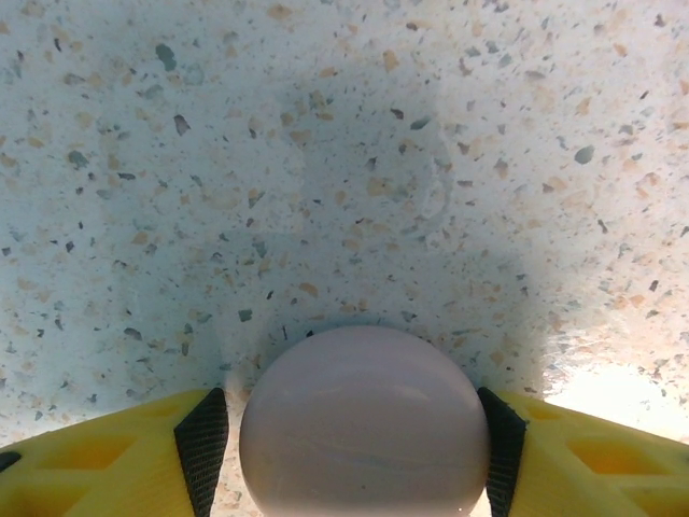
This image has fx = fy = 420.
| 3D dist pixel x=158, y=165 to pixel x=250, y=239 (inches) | 0.9 |
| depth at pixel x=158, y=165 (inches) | 3.2 |
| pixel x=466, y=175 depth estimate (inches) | 3.2 |
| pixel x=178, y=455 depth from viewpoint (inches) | 2.8 |
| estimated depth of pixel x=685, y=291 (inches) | 3.4 |
